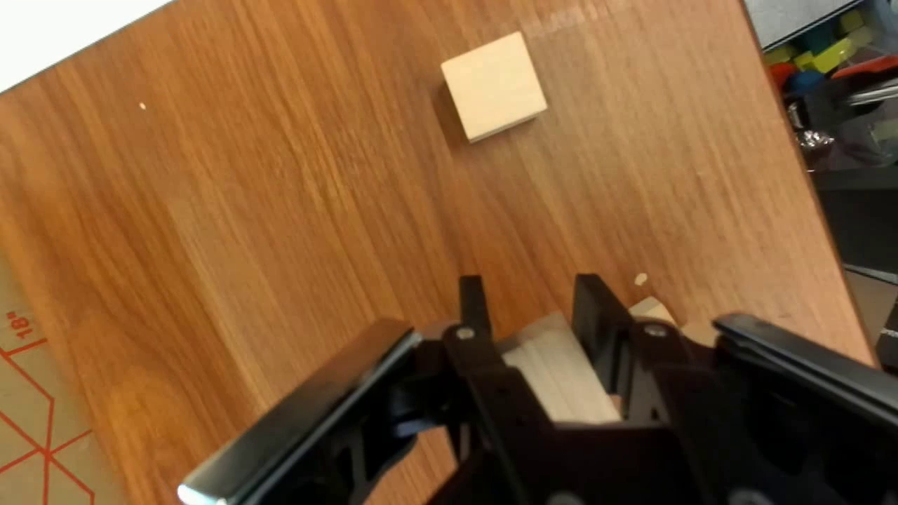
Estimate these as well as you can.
Give me the width of the pale wooden cube, please. (in cm) A rough figure will do. Spell it out.

three centimetres

In this picture, how far from the camera is the pale wooden cube in cm? A rough figure will do. Spell it out.

nineteen centimetres

